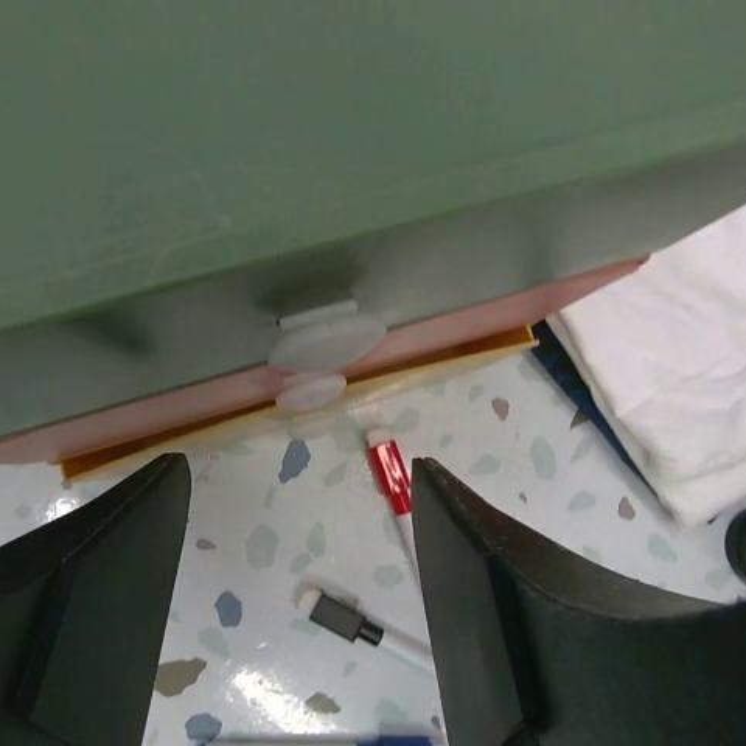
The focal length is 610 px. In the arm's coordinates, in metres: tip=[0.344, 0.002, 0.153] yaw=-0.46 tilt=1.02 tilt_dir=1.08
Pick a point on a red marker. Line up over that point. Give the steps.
Red marker: pixel (386, 457)
Where the gripper would land: (291, 483)
Error right in the image: about 0.043 m
Error up in the image: about 0.012 m
Image right, in the arm's axes = (cos(yaw), sin(yaw)) = (cos(-0.46), sin(-0.46)) = (0.896, -0.444)
Image up, in the arm's axes = (-sin(yaw), cos(yaw)) = (0.444, 0.896)
Move = error right * image right + error up * image up = 0.043 * (0.896, -0.444) + 0.012 * (0.444, 0.896) = (0.044, -0.008) m
Goal = tip + move = (0.344, 0.002) + (0.044, -0.008) = (0.388, -0.006) m
Length of the move = sqrt(0.044^2 + (-0.008)^2) = 0.045 m
Lined up to begin with (within 0.02 m)? 0.045 >= 0.02, so no
